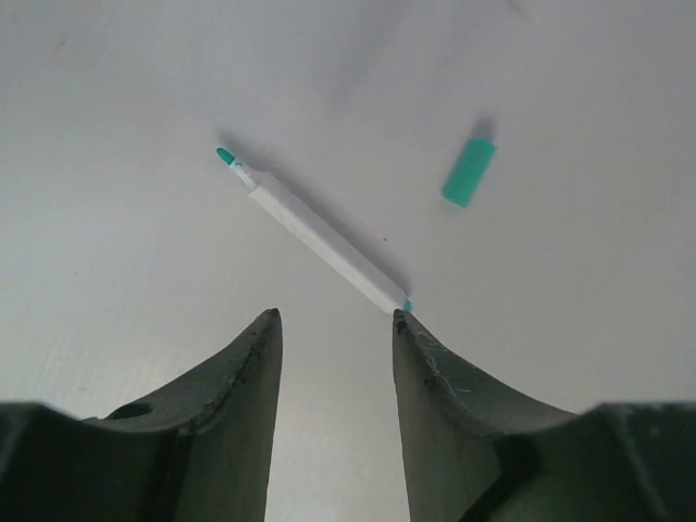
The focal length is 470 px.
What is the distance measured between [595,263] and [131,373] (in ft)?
0.778

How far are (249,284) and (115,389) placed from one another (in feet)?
0.257

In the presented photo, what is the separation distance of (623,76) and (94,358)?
273 millimetres

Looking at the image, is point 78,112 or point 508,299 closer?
point 78,112

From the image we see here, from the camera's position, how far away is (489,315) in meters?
0.243

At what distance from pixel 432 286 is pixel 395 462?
10.5cm

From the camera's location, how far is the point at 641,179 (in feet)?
0.779

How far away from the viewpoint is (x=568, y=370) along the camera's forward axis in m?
0.266

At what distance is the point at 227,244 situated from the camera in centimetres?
20.0

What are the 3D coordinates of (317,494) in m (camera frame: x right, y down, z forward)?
(-0.017, 0.128, 0.254)

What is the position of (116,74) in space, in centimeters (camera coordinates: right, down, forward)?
(-8.6, -6.9, 17.1)

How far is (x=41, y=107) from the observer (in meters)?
0.169

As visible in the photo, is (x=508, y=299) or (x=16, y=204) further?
(x=508, y=299)

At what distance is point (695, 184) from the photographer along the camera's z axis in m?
0.245

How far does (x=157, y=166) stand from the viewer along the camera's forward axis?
184mm

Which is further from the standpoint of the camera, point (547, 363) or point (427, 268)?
point (547, 363)

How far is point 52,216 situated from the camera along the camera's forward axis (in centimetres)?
18.2

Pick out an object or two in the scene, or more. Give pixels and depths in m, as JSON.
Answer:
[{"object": "loose teal pen cap", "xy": [469, 174], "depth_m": 0.210}, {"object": "white pen", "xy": [315, 231], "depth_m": 0.204}]
